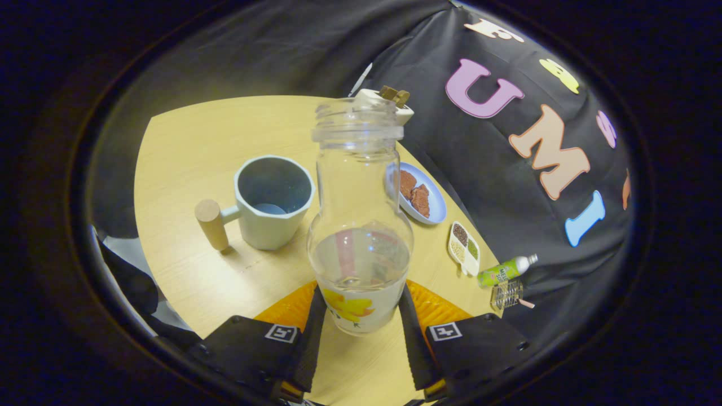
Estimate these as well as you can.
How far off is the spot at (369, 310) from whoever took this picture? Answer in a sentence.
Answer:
Looking through the camera, the spot at (369, 310) is about 10.1 cm away.
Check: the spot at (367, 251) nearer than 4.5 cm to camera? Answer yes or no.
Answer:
no
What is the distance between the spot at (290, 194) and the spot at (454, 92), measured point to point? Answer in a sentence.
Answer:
Measured in 3D, the distance from the spot at (290, 194) to the spot at (454, 92) is 76.8 cm.
